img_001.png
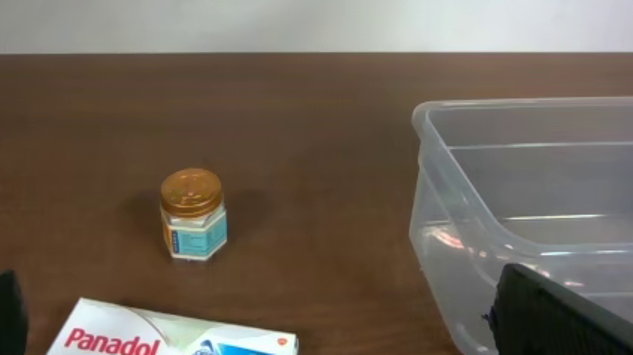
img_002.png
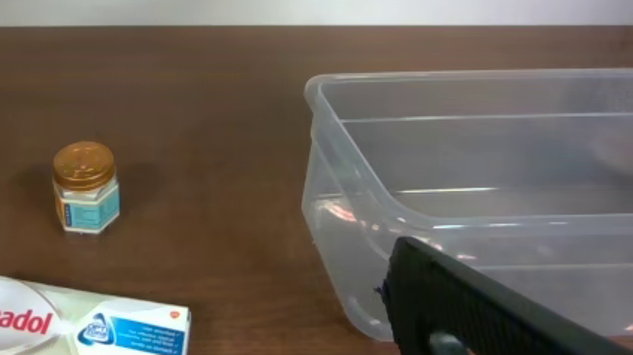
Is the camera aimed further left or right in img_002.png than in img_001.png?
Right
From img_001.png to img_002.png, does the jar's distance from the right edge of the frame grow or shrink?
Grow
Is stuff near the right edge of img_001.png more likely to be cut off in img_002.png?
No
